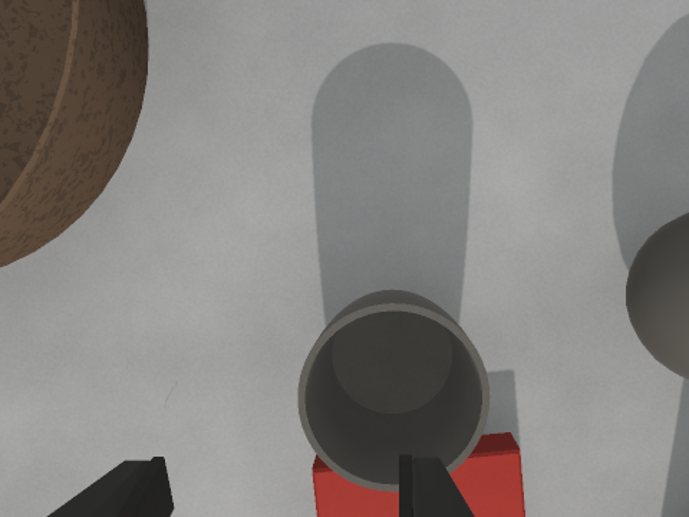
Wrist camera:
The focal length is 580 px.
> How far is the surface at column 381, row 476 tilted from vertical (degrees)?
1°.
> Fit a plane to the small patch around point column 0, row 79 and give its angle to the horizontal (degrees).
0°.
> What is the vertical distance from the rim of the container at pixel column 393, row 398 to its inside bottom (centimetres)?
3.9 cm.
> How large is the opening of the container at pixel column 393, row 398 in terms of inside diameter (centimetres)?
3.8 cm.
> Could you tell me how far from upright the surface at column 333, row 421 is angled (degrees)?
3°.
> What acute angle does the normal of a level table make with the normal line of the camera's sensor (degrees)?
6°.
